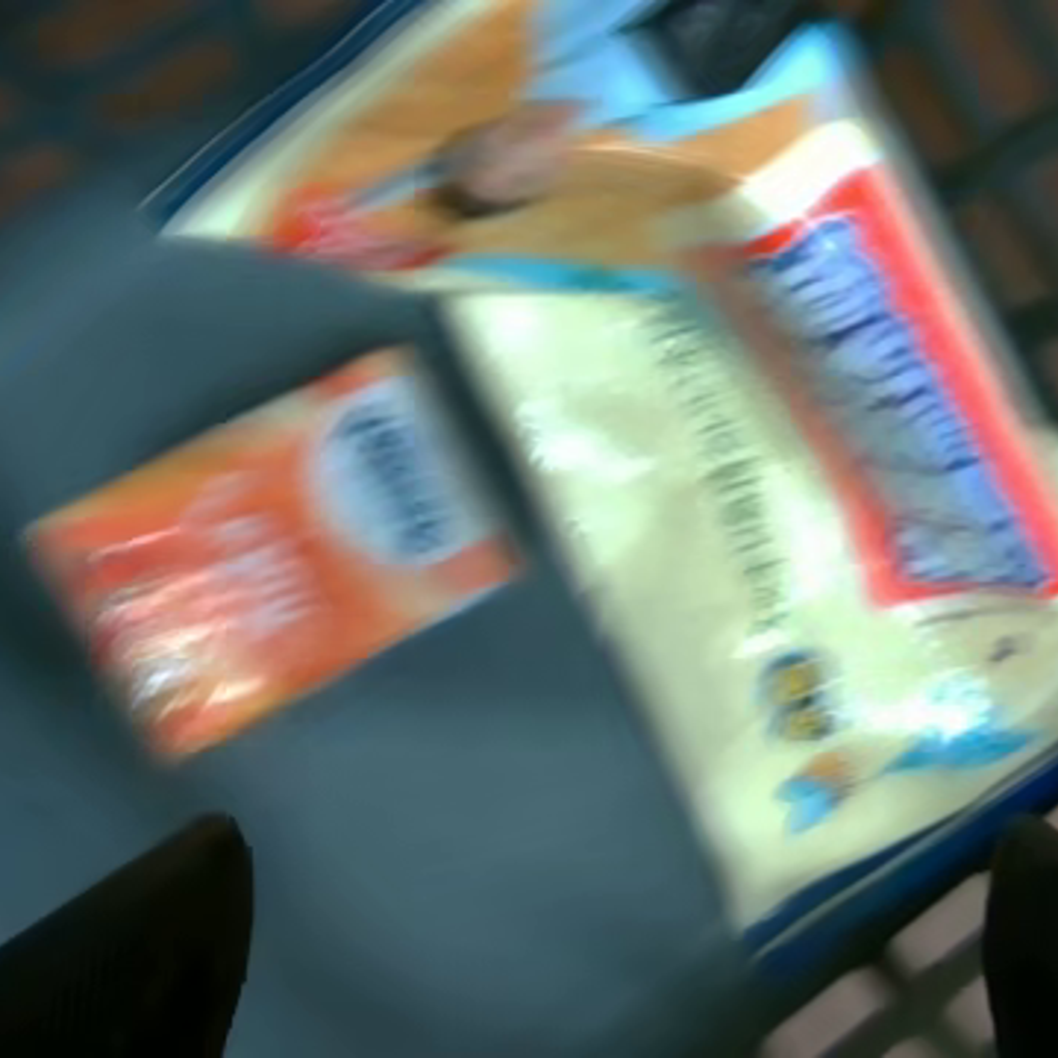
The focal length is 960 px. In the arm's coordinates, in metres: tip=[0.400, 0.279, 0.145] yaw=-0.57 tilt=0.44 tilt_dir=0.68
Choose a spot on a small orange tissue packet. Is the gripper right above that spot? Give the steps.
Small orange tissue packet: at (298, 539)
Where the gripper would land: (521, 658)
Error right in the image: about -0.044 m
Error up in the image: about 0.028 m
Image right, in the arm's axes = (cos(yaw), sin(yaw)) = (cos(-0.57), sin(-0.57)) = (0.842, -0.540)
Image up, in the arm's axes = (-sin(yaw), cos(yaw)) = (0.540, 0.842)
Move = error right * image right + error up * image up = -0.044 * (0.842, -0.540) + 0.028 * (0.540, 0.842) = (-0.022, 0.047) m
Goal = tip + move = (0.400, 0.279) + (-0.022, 0.047) = (0.378, 0.326) m
Distance to move = sqrt((-0.022)^2 + 0.047^2) = 0.052 m
Lined up (within 0.02 m)? 0.052 >= 0.02, so no
